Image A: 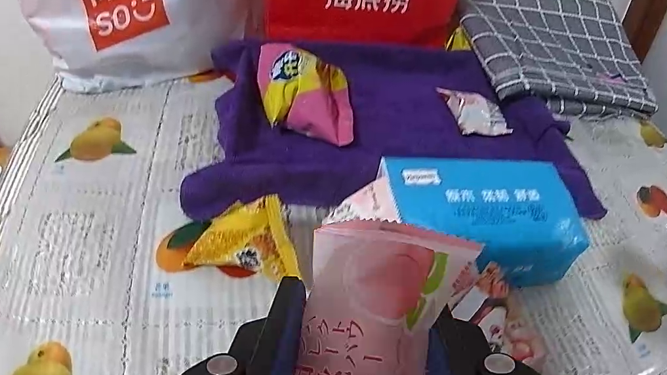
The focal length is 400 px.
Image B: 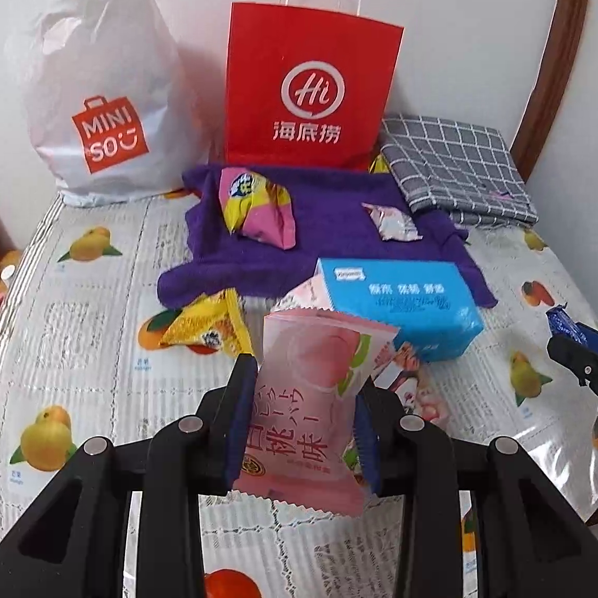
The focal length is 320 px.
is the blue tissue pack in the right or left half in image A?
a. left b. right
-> b
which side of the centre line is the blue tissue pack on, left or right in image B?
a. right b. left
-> a
